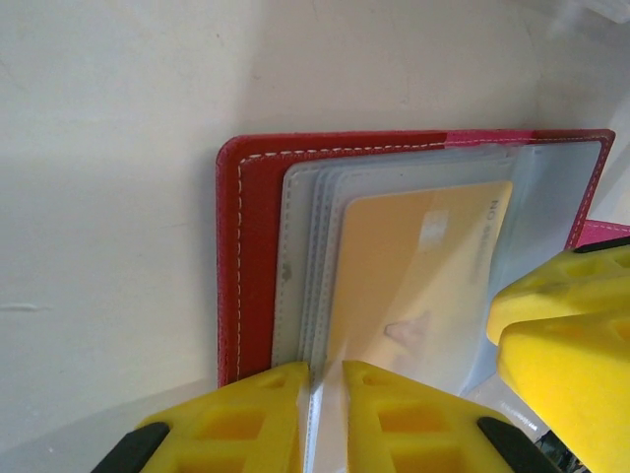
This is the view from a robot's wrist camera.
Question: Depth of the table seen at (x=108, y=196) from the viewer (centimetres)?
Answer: 6.1 centimetres

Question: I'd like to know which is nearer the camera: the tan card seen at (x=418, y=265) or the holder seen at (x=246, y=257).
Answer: The holder

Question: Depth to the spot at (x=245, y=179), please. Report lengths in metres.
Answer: 0.067 metres

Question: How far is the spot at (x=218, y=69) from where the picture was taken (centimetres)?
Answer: 6.3 centimetres

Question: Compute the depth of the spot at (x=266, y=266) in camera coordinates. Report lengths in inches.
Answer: 3.0 inches

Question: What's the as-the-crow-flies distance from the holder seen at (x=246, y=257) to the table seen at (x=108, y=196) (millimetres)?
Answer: 25 millimetres

